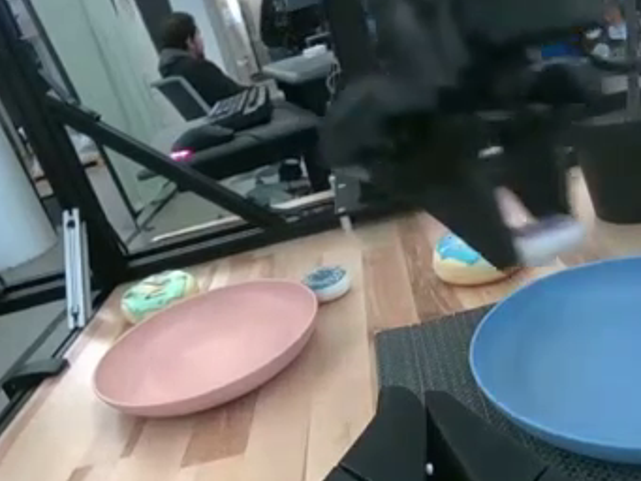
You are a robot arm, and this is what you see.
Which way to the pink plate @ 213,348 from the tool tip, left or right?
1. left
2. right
1
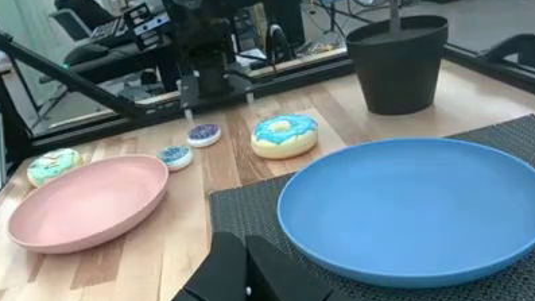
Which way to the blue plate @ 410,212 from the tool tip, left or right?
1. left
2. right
2
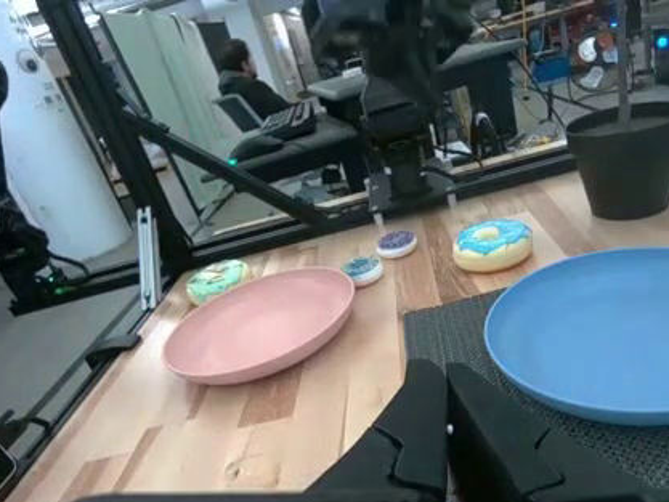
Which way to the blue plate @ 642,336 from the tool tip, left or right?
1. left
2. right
2
